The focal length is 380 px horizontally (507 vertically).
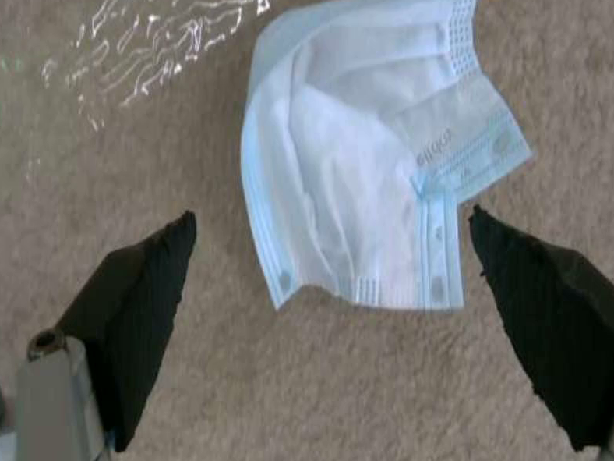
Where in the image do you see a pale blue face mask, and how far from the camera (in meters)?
(364, 186), 0.145 meters

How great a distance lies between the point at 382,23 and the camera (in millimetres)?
139

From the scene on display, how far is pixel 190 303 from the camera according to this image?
175 mm

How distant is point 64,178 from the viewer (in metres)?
0.165

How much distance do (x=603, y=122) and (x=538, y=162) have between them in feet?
0.108

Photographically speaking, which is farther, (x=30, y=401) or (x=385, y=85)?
(x=385, y=85)

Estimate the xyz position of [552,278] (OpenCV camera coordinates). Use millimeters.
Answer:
(59, 9, 91)

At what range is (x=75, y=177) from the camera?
0.543 feet

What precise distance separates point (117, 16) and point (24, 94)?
0.156ft

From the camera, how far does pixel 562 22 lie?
172 millimetres

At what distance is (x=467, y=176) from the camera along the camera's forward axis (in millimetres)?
154

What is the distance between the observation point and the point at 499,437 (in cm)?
19.2

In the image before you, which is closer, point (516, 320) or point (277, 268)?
point (516, 320)

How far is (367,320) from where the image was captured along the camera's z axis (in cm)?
18.1

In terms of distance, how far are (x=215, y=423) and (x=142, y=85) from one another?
12.1 centimetres

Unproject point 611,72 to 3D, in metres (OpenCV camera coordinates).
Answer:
(0.139, -0.054, 0.175)

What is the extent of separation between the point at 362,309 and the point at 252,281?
0.053 m

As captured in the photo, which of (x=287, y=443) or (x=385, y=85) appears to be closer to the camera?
(x=385, y=85)
